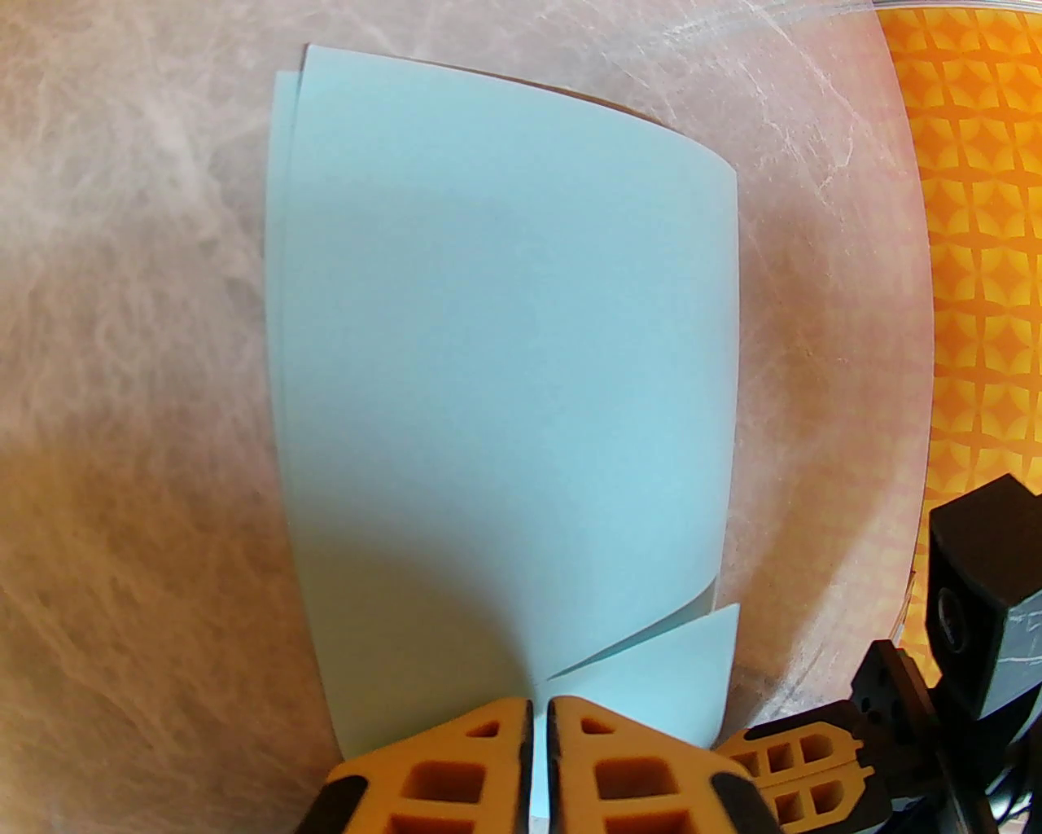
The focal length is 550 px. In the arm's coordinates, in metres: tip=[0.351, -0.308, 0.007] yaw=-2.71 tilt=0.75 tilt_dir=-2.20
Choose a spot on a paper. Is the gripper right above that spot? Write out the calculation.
Paper: at (505, 267)
Where the gripper would land: (492, 688)
Offset right in the image ≈ -0.001 m
Offset up in the image ≈ 0.071 m
Image right, in the arm's axes = (cos(yaw), sin(yaw)) = (cos(-2.71), sin(-2.71)) = (-0.908, -0.418)
Image up, in the arm's axes = (-sin(yaw), cos(yaw)) = (0.418, -0.908)
Move = offset right · image right + offset up · image up = -0.001 · (-0.908, -0.418) + 0.071 · (0.418, -0.908) = (0.031, -0.064) m
New position = tip + move = (0.351, -0.308) + (0.031, -0.064) = (0.382, -0.372) m
Length of the move = √(0.031² + (-0.064)²) = 0.071 m
Lined up (within 0.02 m)? 0.071 ≥ 0.02, so no
